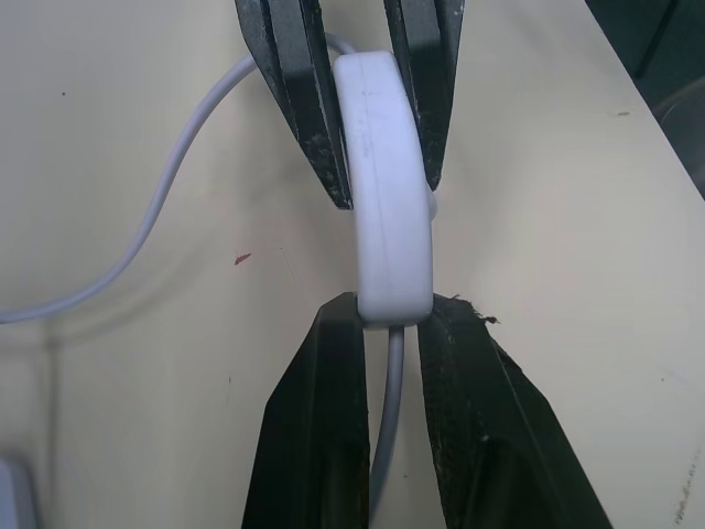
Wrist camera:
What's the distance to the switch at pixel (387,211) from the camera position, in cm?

~7.6 cm.

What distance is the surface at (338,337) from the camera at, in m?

~0.077 m.

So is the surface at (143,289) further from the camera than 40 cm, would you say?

No.

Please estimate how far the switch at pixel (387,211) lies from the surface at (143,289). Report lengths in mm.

~131 mm.

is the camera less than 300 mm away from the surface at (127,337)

Yes.

